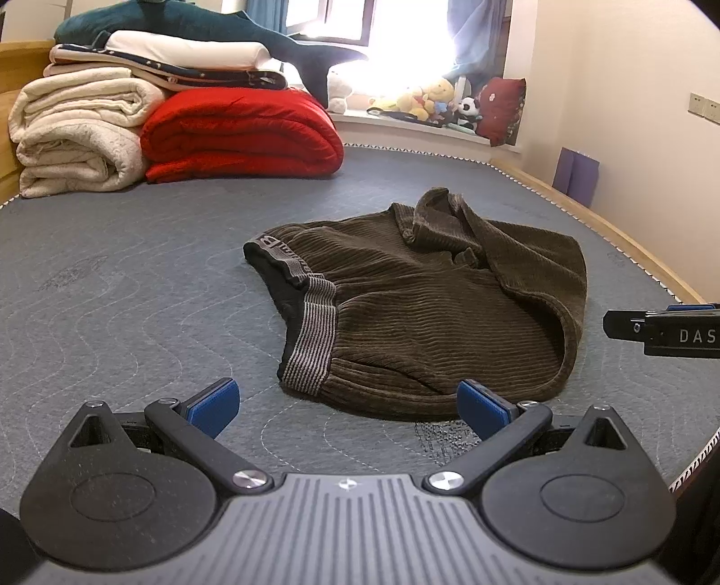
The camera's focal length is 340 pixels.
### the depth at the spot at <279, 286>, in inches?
14.9 in from the camera.

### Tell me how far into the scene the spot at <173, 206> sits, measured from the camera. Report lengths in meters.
Its depth is about 0.664 m.

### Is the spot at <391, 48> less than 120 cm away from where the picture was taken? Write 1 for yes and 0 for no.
0

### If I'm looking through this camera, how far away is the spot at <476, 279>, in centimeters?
It's about 45.5 cm away.

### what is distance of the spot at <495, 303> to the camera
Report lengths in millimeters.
416 mm from the camera.

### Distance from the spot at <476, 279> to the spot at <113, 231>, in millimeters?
Looks like 668 mm.

